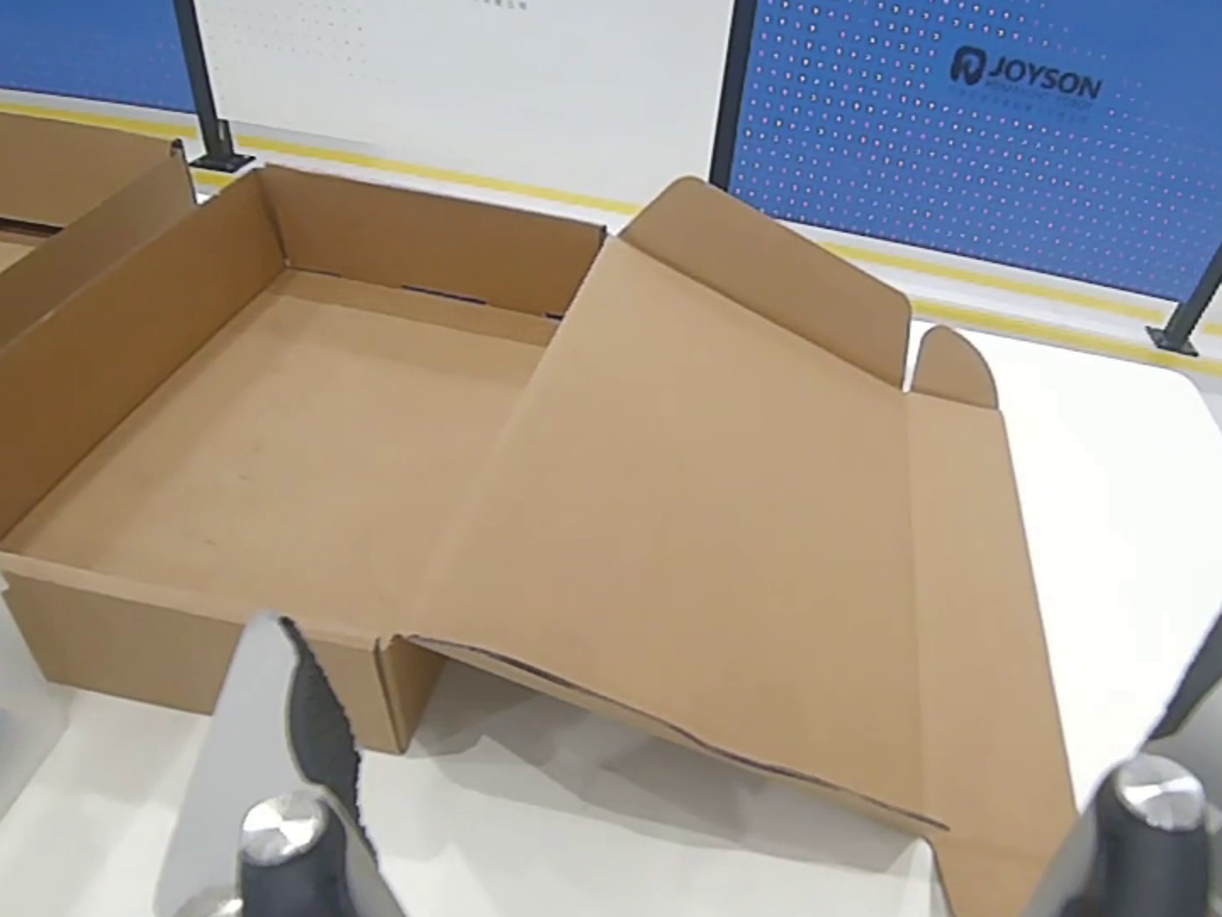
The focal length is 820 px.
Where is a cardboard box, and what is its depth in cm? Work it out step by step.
Position in the image: (686, 511)
Edges: (27, 332), (1038, 614)
Span in pixels = √((1038 - 27)² + (614 - 332)²) = 1050 px
Physical span ≈ 48.3 cm
Distance = focal length × physical span / span in pixels = 820 × 48.3 / 1050 = 37.7 cm
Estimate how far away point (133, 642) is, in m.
0.272
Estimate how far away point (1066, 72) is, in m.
2.067
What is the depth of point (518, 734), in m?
0.315
